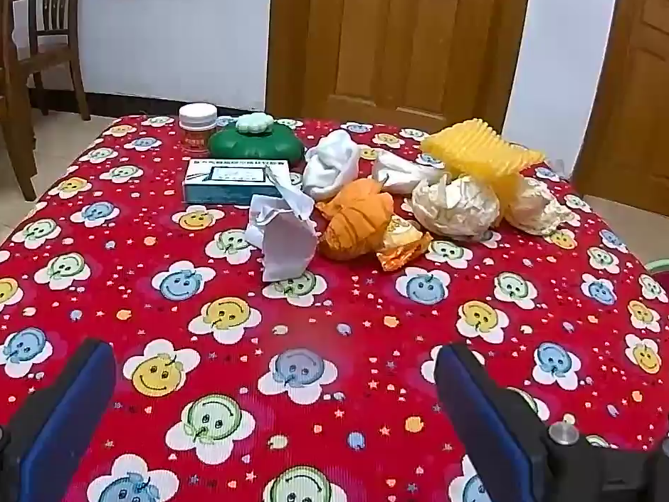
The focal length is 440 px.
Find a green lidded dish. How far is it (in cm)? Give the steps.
Pixel: (257, 142)
Opposite edges: (213, 134), (299, 139)
Size in pixels = sqrt((299 - 213)**2 + (139 - 134)**2) = 86 px
Actual size ~ 8.6 cm
Depth = focal length * actual size / size in pixels = 440 * 8.6 / 86 = 44.0 cm
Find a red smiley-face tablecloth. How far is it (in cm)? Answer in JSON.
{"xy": [255, 366], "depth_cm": 22.3}
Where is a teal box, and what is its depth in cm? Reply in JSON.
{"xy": [230, 181], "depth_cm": 35.7}
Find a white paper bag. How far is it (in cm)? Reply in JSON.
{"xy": [284, 238], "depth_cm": 26.8}
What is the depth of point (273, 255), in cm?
27.5
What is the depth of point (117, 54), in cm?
190.5
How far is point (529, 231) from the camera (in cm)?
33.7
